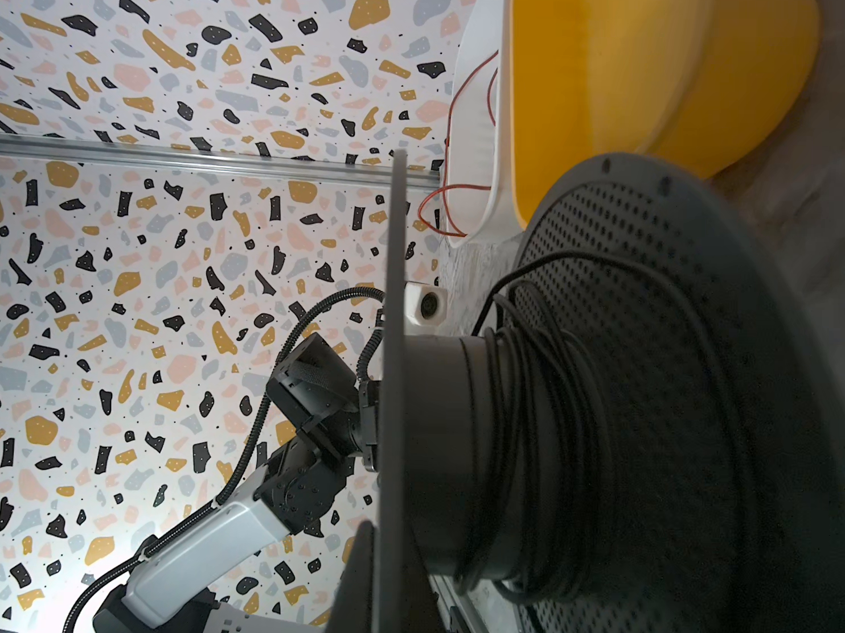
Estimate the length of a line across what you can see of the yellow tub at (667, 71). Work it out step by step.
True span ~ 17.6 cm
Opposite edges: (511, 104), (791, 104)
Apparent span = 791 - 511 = 280 px
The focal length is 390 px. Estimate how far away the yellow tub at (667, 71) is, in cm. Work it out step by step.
Distance = focal length * true span / apparent span = 390 * 17.6 / 280 = 24.5 cm
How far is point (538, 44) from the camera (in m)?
0.31
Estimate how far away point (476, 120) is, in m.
0.49
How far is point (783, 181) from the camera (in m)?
0.17
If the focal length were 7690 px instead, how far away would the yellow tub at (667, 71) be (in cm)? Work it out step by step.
Distance = focal length * true span / apparent span = 7690 * 17.6 / 280 = 483.4 cm
